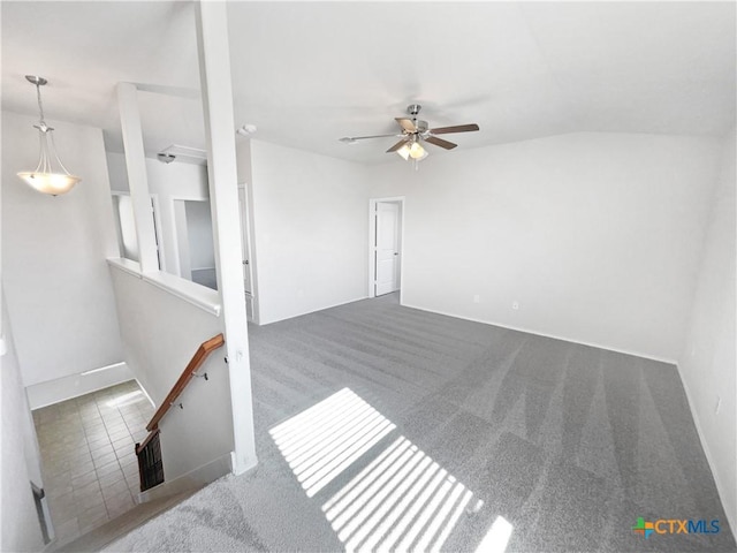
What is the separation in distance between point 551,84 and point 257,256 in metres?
3.95

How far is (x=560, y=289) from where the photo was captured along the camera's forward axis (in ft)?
12.9

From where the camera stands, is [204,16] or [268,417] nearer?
[204,16]

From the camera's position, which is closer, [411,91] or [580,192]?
[411,91]

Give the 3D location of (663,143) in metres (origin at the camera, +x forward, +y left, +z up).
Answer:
(3.11, -3.15, 1.42)

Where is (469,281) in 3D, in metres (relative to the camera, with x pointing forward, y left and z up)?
(4.78, -1.65, -0.09)

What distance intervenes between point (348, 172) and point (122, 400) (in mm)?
4894

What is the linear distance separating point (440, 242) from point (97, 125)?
4.97 meters

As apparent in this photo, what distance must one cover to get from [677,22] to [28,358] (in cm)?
651

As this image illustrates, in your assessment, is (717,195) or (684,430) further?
(717,195)

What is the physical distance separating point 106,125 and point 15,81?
1213mm

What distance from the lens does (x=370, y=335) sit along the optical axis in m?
4.15

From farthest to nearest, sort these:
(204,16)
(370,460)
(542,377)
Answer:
(542,377) > (370,460) > (204,16)

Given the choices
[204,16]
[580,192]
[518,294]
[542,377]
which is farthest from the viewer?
[518,294]

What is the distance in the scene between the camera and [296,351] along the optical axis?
11.8 feet

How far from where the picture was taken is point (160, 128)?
367cm

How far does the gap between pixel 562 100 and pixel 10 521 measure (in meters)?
4.69

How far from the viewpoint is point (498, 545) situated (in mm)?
1443

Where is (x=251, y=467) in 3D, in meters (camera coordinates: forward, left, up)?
(1.88, 0.75, -1.23)

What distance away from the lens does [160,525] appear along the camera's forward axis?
4.86 ft

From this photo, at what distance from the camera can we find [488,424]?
90.8 inches

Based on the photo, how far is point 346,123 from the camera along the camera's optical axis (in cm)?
342

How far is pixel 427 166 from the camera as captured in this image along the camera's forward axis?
495 centimetres
